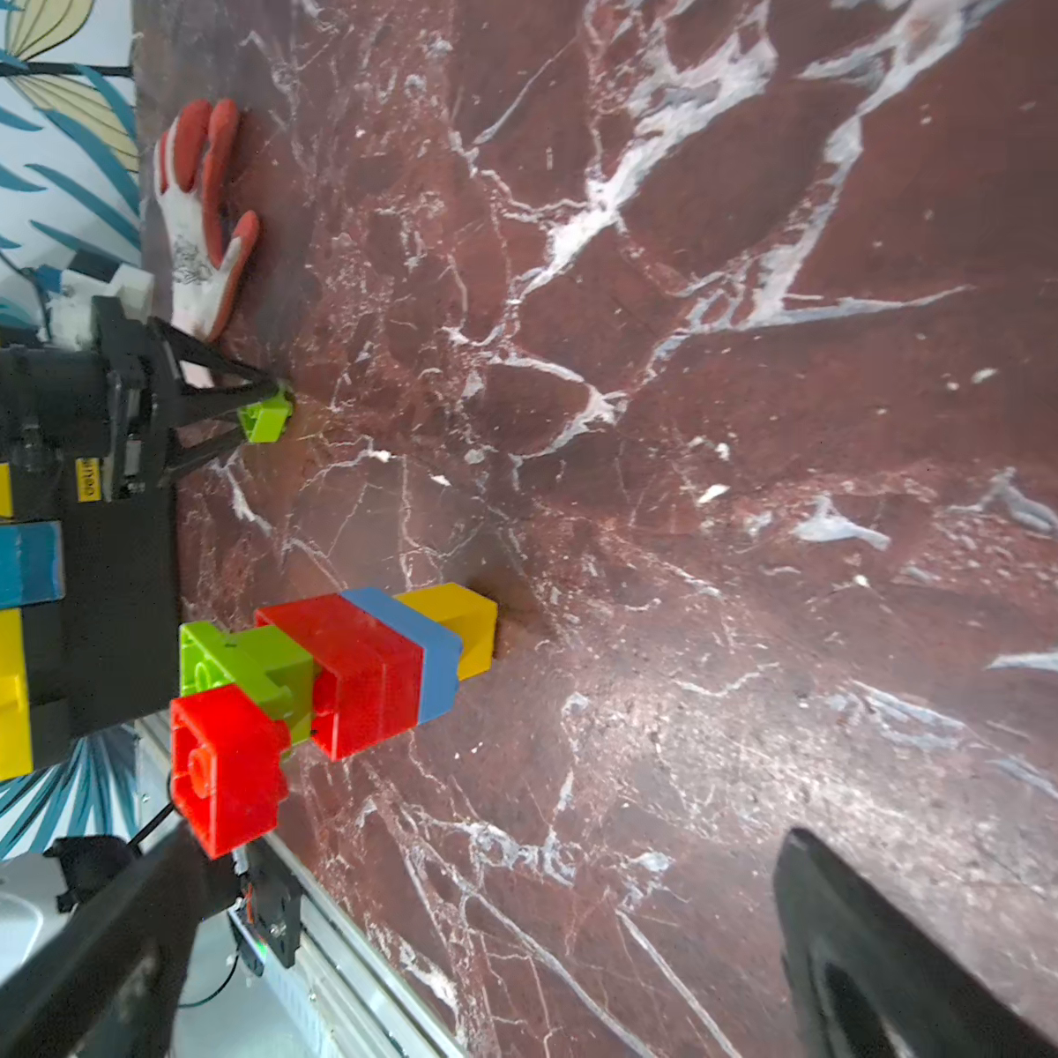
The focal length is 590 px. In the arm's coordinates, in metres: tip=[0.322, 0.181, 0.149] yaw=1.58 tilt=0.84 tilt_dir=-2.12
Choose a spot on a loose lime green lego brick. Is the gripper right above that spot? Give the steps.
Loose lime green lego brick: pixel (266, 417)
Spot straight below the gripper: (781, 665)
Offset right in the image ≈ -0.328 m
Offset up in the image ≈ 0.097 m
Image right, in the arm's axes = (cos(yaw), sin(yaw)) = (cos(1.58), sin(1.58)) = (-0.009, 1.000)
Image up, in the arm's axes = (-sin(yaw), cos(yaw)) = (-1.000, -0.009)
Move = offset right · image right + offset up · image up = -0.328 · (-0.009, 1.000) + 0.097 · (-1.000, -0.009) = (-0.094, -0.329) m
Target = tip + move = (0.322, 0.181) + (-0.094, -0.329) = (0.228, -0.148) m
Distance to move = √((-0.094)² + (-0.329)²) = 0.342 m
Lined up (within 0.02 m)? 0.342 ≥ 0.02, so no
